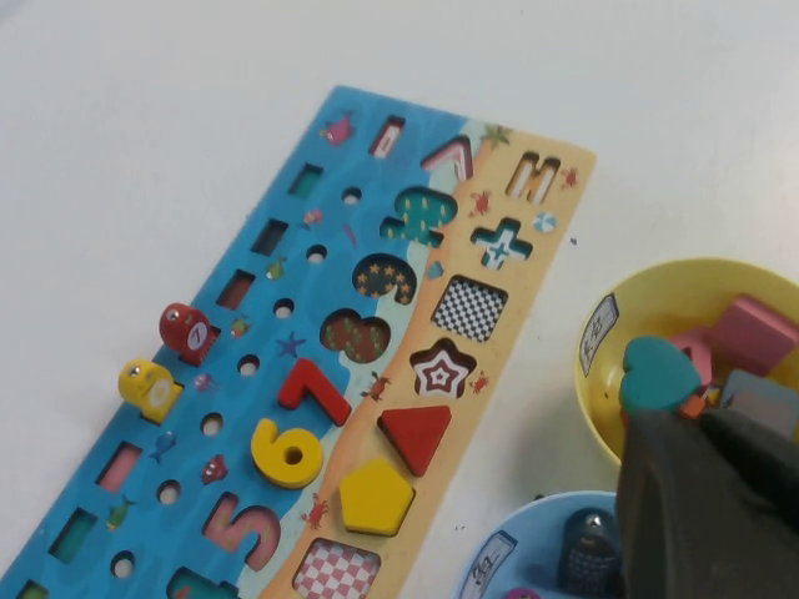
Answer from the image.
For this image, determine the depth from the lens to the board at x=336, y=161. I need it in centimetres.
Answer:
48
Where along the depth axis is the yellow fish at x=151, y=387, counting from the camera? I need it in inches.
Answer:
15
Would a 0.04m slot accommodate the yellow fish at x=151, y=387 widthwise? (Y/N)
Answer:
Y
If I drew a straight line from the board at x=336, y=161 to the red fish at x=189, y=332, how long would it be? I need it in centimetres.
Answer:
15
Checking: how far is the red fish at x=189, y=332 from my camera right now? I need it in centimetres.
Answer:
40
